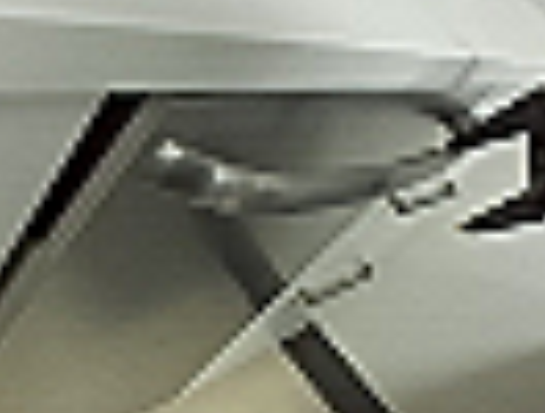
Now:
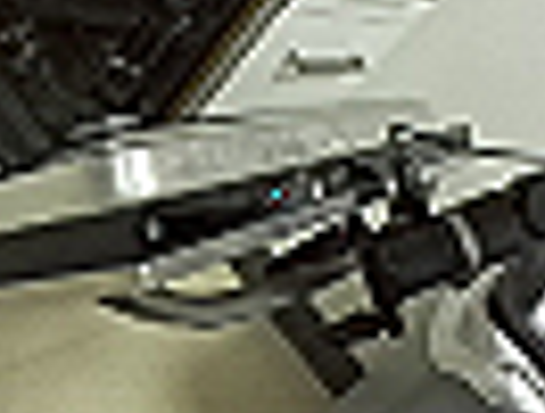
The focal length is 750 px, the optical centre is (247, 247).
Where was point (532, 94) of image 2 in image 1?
out of view
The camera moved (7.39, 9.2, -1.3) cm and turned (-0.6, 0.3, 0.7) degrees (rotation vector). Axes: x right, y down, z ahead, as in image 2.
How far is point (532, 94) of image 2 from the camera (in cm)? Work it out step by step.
In image 1: out of view, so can't triangulate
Depth by eye ≈ 143.2 cm
